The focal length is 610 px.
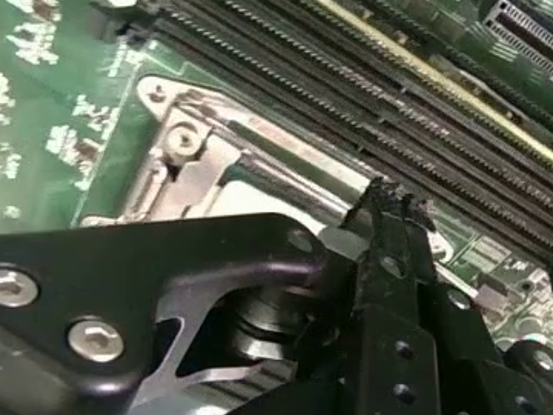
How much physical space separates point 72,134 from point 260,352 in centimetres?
10.6

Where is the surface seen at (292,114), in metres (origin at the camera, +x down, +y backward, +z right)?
(-0.024, -0.164, 0.005)

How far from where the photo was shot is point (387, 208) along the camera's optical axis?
14.6 centimetres

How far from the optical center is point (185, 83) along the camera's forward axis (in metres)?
0.167

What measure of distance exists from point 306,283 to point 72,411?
0.050 meters

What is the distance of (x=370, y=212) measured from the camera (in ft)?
0.465

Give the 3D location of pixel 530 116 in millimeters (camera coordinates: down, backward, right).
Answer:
(-24, -157, 67)

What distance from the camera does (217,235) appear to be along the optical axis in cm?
10.1

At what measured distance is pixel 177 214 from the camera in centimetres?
18.5

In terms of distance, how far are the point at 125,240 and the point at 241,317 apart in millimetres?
27

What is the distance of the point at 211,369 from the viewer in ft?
0.334

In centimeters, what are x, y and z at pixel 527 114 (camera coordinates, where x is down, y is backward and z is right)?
(-2.5, -15.7, 6.6)

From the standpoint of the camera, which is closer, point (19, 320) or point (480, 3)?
point (19, 320)

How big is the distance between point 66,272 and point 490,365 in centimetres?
6.6

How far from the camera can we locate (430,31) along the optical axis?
0.483ft

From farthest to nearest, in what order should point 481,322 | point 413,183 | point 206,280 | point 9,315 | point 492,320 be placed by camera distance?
point 492,320 > point 413,183 > point 481,322 > point 206,280 > point 9,315

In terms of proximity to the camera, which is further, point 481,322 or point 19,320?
point 481,322

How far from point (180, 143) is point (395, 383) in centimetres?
10.8

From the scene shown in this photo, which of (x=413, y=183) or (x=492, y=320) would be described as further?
(x=492, y=320)

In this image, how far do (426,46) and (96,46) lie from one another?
0.085 m

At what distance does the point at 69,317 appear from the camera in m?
0.073

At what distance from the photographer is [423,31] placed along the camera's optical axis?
14.7 cm

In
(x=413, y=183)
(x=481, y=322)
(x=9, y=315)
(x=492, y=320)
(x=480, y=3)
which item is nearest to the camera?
(x=9, y=315)
